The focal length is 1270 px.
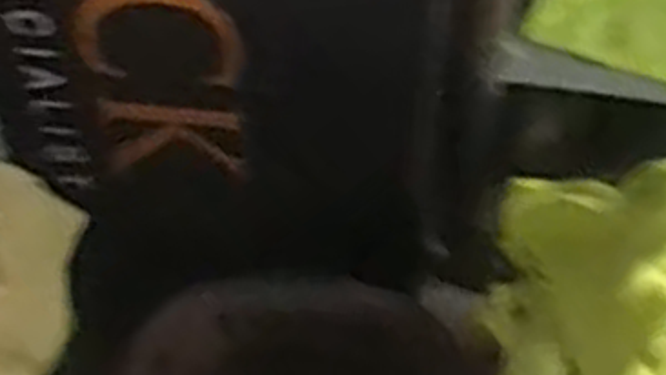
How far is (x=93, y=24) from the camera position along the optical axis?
3.932 feet

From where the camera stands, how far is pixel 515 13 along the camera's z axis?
1.415m

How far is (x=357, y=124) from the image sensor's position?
1.366 m

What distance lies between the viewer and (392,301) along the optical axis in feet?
4.744

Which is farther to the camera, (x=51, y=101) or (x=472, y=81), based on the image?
(x=472, y=81)

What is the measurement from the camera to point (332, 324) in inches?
57.30

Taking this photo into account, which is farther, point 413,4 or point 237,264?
point 237,264

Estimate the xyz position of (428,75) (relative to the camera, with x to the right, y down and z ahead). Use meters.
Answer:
(0.099, -0.116, 1.343)

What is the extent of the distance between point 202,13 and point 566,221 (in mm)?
423

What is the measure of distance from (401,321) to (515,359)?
0.218m

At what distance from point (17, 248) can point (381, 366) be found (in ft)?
1.527

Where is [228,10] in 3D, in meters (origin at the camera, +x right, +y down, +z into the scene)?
(-0.098, -0.166, 1.198)

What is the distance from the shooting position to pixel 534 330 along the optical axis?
1.242m

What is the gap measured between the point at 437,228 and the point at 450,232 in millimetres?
19

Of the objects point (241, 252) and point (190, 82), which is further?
point (241, 252)

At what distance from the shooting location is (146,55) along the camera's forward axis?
122.5 centimetres

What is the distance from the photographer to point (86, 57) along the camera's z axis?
1.225 m

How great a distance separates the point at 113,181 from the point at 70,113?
116 mm

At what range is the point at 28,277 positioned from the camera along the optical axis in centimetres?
117.5

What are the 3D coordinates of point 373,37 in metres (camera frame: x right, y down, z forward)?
(0.040, -0.150, 1.289)

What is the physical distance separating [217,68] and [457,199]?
59.1 cm
